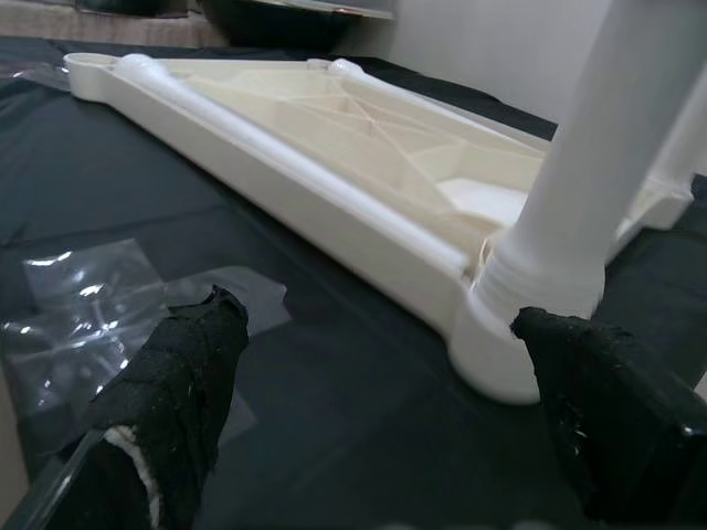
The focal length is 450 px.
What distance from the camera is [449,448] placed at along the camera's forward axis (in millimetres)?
168

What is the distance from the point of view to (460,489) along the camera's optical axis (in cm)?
15.4

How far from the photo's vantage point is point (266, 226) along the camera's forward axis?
11.10 inches

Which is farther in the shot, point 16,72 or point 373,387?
point 16,72

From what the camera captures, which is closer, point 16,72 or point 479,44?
point 16,72

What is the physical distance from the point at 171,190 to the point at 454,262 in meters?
0.20

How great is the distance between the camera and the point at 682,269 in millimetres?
340

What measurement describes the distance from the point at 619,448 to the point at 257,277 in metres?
0.19

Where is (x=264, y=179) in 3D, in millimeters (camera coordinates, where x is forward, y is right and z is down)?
(288, -61, -56)

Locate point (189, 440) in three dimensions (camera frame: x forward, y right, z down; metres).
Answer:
(0.069, -0.026, 0.027)

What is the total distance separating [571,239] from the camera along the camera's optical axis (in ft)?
0.55

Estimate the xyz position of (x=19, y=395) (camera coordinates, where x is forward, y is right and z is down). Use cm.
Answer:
(15.6, -12.0, 4.5)

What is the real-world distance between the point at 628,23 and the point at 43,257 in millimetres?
261

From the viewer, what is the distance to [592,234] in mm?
167

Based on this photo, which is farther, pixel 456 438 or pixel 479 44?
pixel 479 44

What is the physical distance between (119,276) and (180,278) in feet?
0.09

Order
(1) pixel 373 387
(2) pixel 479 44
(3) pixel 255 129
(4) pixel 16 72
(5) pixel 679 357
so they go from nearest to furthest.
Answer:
(1) pixel 373 387 < (5) pixel 679 357 < (3) pixel 255 129 < (4) pixel 16 72 < (2) pixel 479 44

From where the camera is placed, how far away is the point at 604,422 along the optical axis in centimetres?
7.2

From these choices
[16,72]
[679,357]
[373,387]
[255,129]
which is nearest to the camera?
[373,387]

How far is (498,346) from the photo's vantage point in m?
0.18

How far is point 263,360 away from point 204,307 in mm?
106

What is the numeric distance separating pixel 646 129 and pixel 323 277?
161mm

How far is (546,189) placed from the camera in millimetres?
170
